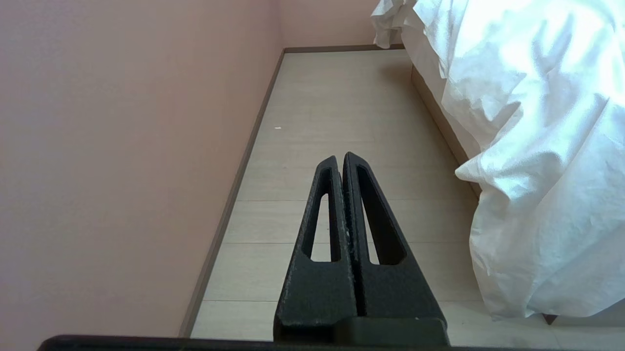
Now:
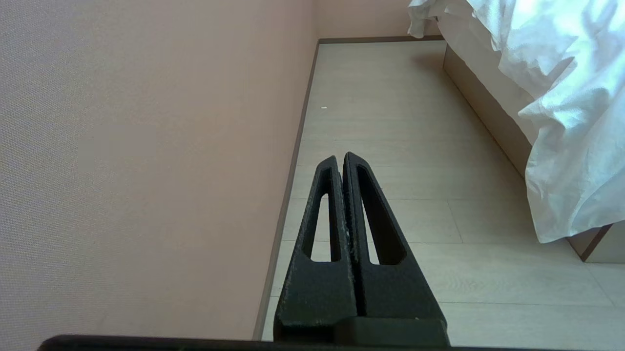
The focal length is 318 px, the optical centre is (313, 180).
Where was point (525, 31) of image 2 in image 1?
[469, 61]
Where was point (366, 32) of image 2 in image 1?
[334, 40]
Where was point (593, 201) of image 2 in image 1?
[548, 286]
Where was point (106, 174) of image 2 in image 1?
out of view
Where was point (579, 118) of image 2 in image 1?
[526, 186]
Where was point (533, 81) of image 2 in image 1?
[478, 125]
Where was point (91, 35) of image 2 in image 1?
out of view
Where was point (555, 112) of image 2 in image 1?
[496, 178]
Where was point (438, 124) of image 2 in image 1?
[400, 147]
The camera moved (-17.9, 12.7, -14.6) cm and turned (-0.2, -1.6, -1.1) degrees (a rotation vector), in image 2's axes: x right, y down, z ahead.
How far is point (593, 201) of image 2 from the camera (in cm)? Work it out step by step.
In image 1: (548, 286)
Lens distortion: small
With the camera's turn undone = (548, 286) rotated by (0.2, 1.6, 1.1) degrees = (560, 292)
Disparity in y = 292 - 201 = 91 px
Pixels from centre = 292 - 180 = 112 px
Depth = (focal length × move down - pixels from centre × move ahead) / disparity = (318 × 12.7 - 112 × (-14.6)) / 91 = (4038.6 - (-1635.2)) / 91 = 5673.8 / 91 = 62.3 cm
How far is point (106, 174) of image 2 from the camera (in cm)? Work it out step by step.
In image 1: out of view, so can't triangulate
Depth by eye ≈ 27.7 cm
